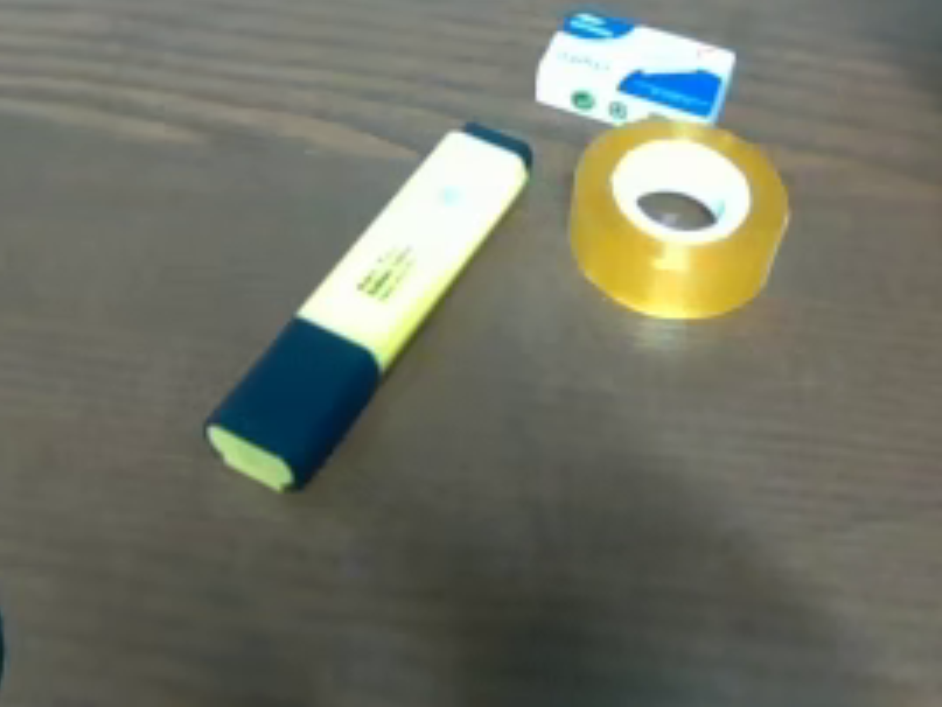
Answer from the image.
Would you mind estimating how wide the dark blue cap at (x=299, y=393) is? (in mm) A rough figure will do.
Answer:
24 mm
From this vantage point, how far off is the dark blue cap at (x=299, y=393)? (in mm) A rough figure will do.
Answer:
248 mm
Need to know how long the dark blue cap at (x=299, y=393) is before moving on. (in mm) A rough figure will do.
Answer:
36 mm
